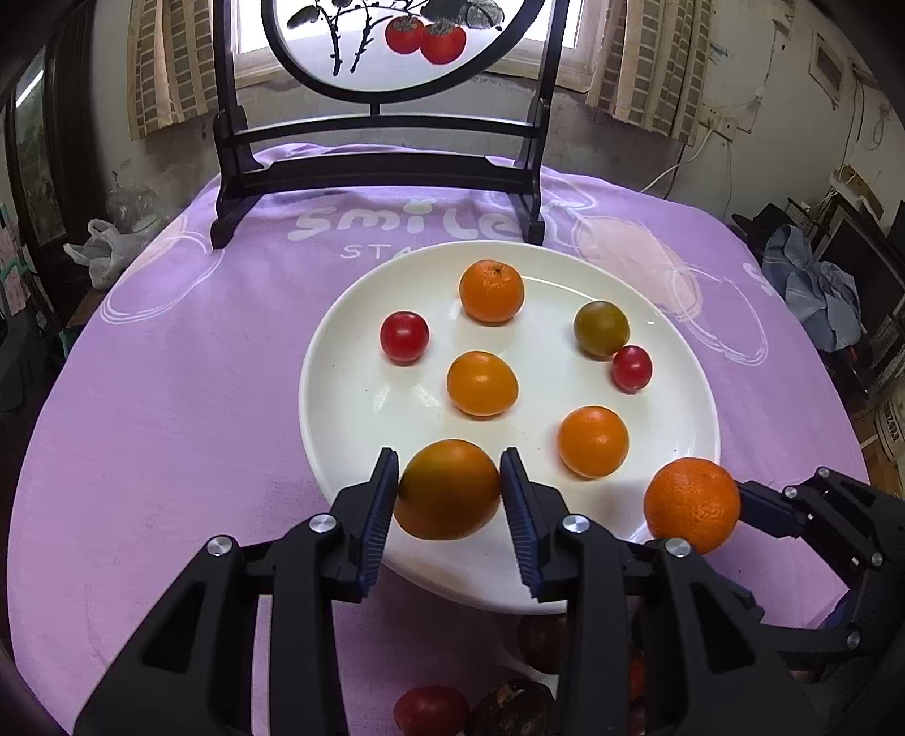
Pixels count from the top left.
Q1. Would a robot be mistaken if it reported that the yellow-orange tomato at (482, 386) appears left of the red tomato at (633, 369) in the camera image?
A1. no

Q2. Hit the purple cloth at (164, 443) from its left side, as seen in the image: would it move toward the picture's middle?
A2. yes

